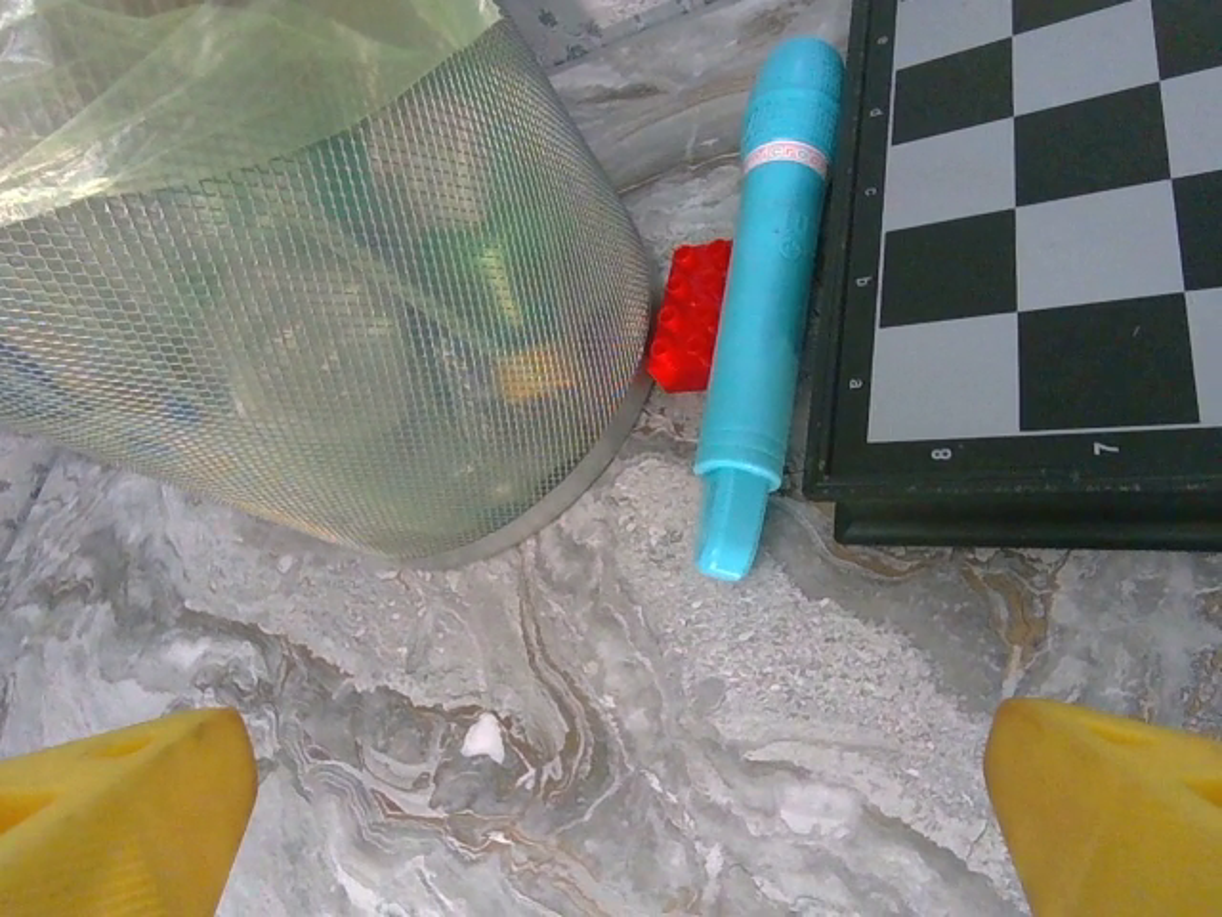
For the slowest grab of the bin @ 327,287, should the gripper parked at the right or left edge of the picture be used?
right
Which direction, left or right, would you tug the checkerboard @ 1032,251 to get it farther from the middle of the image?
right
